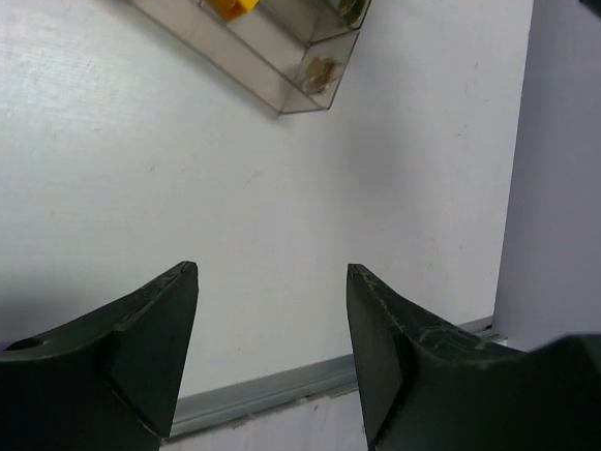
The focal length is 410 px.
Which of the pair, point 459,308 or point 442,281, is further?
point 459,308

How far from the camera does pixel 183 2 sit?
320 mm

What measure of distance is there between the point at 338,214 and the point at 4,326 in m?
0.324

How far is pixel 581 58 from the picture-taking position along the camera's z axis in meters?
0.711

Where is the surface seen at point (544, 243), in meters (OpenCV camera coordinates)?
(0.445, 0.033, 0.751)

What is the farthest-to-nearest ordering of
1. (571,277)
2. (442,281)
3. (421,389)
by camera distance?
(571,277) → (442,281) → (421,389)

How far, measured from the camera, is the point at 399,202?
1.748ft

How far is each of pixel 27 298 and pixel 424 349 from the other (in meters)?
0.295

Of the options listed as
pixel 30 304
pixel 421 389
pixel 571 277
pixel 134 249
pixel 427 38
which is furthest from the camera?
pixel 571 277

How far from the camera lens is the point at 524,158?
77.5 cm

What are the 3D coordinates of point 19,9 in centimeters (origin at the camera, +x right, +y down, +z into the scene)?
(-18.1, -13.9, 25.2)

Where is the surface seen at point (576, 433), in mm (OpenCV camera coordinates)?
(24, 18, 36)

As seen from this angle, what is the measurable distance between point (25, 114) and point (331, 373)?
1.352 ft

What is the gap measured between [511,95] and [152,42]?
0.619 metres

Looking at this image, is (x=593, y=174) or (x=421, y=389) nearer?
(x=421, y=389)

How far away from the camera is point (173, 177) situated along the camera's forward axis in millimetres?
332

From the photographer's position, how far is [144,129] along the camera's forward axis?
1.025 feet

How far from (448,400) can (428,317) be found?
4.1 cm

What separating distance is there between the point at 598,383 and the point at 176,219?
0.332 metres

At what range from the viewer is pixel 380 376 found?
0.093 meters

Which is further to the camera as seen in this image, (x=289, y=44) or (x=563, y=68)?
(x=563, y=68)

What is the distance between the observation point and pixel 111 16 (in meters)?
0.287

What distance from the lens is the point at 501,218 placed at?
729 mm
